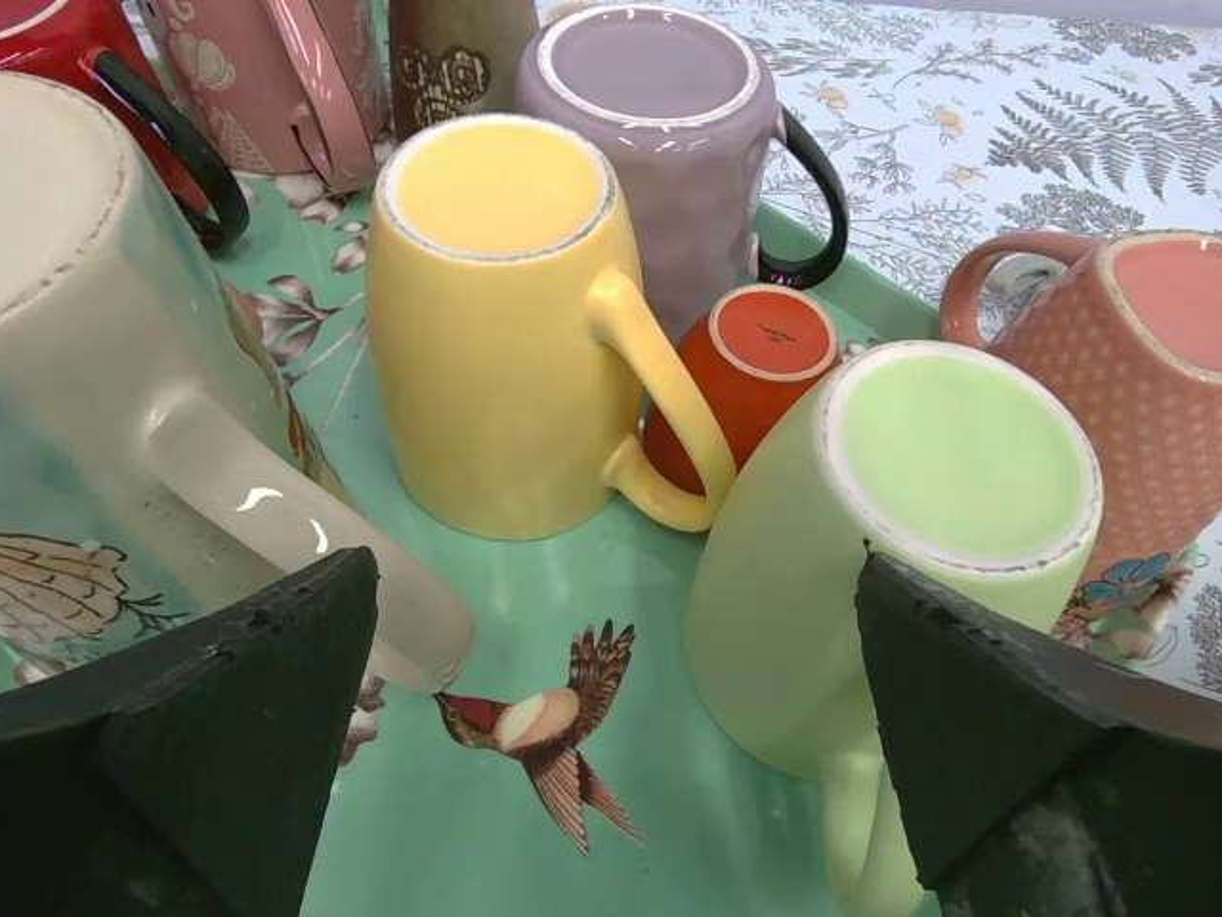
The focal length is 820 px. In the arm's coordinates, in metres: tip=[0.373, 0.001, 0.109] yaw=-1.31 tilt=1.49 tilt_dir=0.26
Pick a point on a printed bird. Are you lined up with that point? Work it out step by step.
Printed bird: at (545, 728)
Going straight down, the gripper lands at: (593, 734)
Error right in the picture ≈ -0.013 m
Error up in the picture ≈ 0.001 m
Picture right, in the arm's axes = (cos(yaw), sin(yaw)) = (cos(-1.31), sin(-1.31)) = (0.258, -0.966)
Picture up, in the arm's axes = (-sin(yaw), cos(yaw)) = (0.966, 0.258)
Move = error right × picture right + error up × picture up = -0.013 × (0.258, -0.966) + 0.001 × (0.966, 0.258) = (-0.002, 0.013) m
Goal = tip + move = (0.373, 0.001) + (-0.002, 0.013) = (0.371, 0.014) m
Length of the move = √((-0.002)² + 0.013²) = 0.013 m
Lined up (within 0.02 m)? 0.013 < 0.02, so yes
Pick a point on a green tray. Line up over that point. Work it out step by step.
Green tray: at (478, 803)
Going straight down, the gripper lands at: (593, 734)
Error right in the picture ≈ -0.030 m
Error up in the picture ≈ -0.018 m
Picture right, in the arm's axes = (cos(yaw), sin(yaw)) = (cos(-1.31), sin(-1.31)) = (0.258, -0.966)
Picture up, in the arm's axes = (-sin(yaw), cos(yaw)) = (0.966, 0.258)
Move = error right × picture right + error up × picture up = -0.030 × (0.258, -0.966) + (-0.018) × (0.966, 0.258) = (-0.025, 0.024) m
Goal = tip + move = (0.373, 0.001) + (-0.025, 0.024) = (0.348, 0.025) m
Length of the move = √((-0.025)² + 0.024²) = 0.035 m
Lined up before moving (within 0.02 m)? 0.035 ≥ 0.02, so no
